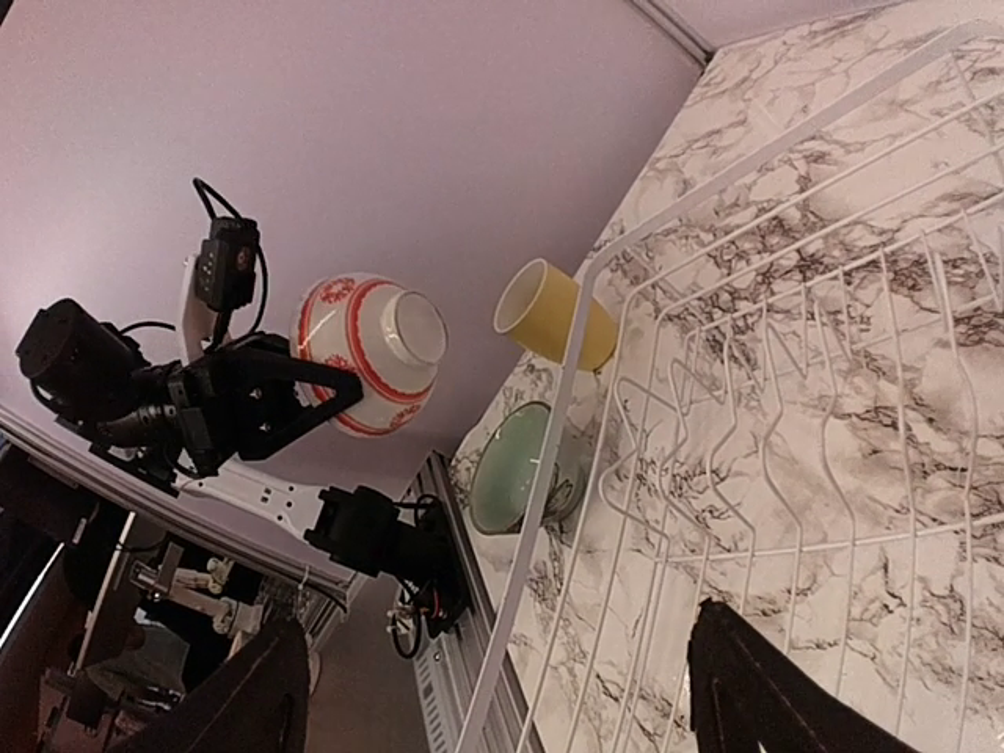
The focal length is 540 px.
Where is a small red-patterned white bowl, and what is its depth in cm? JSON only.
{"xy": [377, 347], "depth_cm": 30.8}
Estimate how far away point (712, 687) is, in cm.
7.5
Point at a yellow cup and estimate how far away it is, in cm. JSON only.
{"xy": [549, 314], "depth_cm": 47.3}
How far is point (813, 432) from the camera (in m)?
0.28
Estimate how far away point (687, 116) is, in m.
0.60
